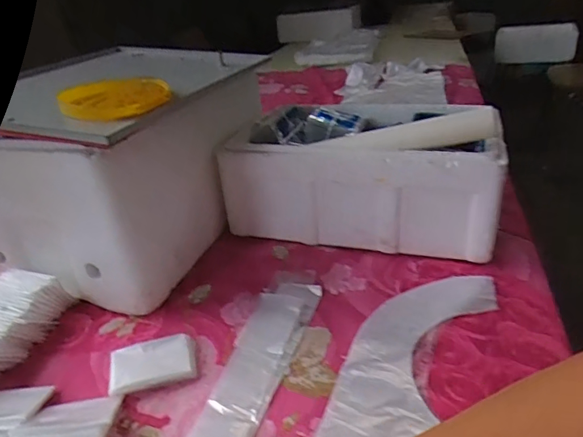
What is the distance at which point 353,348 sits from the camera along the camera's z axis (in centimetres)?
49.8

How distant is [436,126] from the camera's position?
593 mm

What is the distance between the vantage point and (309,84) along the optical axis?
60.58 inches

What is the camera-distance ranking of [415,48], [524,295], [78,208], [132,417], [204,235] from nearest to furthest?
[132,417], [78,208], [524,295], [204,235], [415,48]

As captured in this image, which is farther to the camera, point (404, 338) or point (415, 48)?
point (415, 48)

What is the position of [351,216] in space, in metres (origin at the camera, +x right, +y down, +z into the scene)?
(0.084, -0.003, 0.633)

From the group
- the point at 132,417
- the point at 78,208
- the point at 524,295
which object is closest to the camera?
the point at 132,417

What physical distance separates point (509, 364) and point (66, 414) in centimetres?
44.9

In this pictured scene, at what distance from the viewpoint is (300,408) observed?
44.8 cm

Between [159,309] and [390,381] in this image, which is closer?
[390,381]

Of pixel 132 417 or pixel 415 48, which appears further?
pixel 415 48

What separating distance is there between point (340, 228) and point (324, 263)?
56 millimetres

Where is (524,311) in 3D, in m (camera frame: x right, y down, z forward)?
(0.280, 0.111, 0.542)

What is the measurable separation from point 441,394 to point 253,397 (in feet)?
0.62

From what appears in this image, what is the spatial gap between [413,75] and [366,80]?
16.1 centimetres

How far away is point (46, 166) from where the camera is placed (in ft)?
1.62

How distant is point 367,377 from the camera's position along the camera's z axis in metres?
0.47

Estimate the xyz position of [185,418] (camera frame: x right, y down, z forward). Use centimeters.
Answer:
(-10.5, 19.8, 44.7)

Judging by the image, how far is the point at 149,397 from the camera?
47.3cm

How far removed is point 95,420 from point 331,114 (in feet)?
1.77

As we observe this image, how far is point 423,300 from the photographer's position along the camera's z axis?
22.20 inches

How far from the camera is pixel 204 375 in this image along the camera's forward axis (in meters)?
0.49

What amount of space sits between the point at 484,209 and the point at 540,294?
12.5 cm
